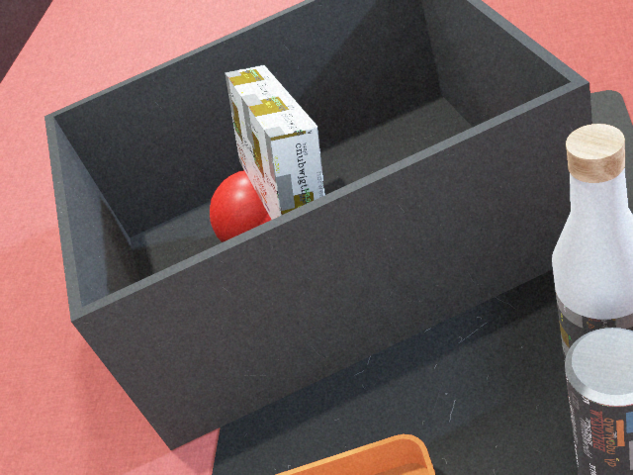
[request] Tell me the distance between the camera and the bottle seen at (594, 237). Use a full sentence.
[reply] The range from the camera to the bottle seen at (594, 237) is 45.8cm.
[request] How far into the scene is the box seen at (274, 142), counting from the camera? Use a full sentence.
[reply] From the look of it, the box seen at (274, 142) is 59.1cm from the camera.
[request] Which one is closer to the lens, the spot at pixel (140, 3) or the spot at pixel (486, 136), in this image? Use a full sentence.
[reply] Comparing the spot at pixel (140, 3) and the spot at pixel (486, 136), the smaller distance from the camera belongs to the spot at pixel (486, 136).
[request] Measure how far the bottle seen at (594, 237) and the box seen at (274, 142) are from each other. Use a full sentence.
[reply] The estimated distance from the box seen at (274, 142) to the bottle seen at (594, 237) is 24.4cm.
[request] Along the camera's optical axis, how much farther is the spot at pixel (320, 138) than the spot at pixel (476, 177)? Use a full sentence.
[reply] The offset in depth of the spot at pixel (320, 138) relative to the spot at pixel (476, 177) is 29.0cm.
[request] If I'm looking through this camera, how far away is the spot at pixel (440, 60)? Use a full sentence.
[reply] The picture puts the spot at pixel (440, 60) at a depth of 84.2cm.
